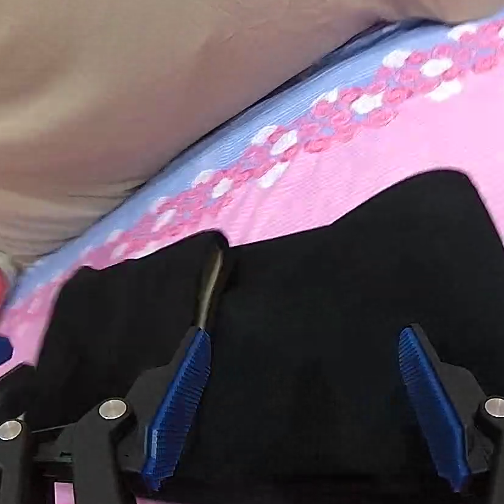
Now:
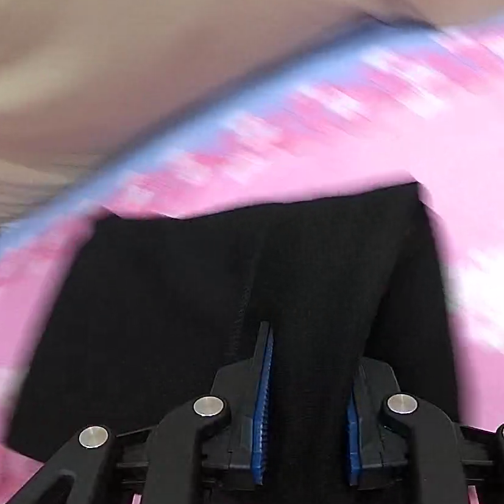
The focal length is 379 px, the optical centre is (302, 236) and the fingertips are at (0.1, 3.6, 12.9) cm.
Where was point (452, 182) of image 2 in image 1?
[481, 153]
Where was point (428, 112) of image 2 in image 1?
[446, 97]
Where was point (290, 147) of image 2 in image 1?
[316, 150]
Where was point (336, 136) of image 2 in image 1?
[359, 133]
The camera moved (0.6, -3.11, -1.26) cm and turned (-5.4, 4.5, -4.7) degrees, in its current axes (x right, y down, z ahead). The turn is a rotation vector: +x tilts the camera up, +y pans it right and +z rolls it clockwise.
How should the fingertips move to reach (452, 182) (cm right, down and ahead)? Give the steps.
Same point in image 1: (481, 153)
Lens distortion: large, but it mostly cancels out here
With the camera's turn undone = (481, 153) rotated by (5.4, -4.5, 4.7) degrees = (457, 132)
Shift in y = 132 - 182 = -50 px
Pixels from centre = 132 - 236 = -104 px
Depth = (focal length * move down - pixels from centre * move ahead) / shift = (379 * (-3.11) - (-104) * (-1.26)) / (-50) = (-1178.69 - 131.04) / (-50) = -1309.73 / (-50) = 26.2 cm
Right of the camera ≈ 11.1 cm
Down from the camera ≈ -4.0 cm
From the fingertips = (right, down, depth) - fingertips = (11.1, -4.0, 26.2) - (0.1, 3.6, 12.9) = (11.0, -7.6, 13.3) cm
Between the fingers? no
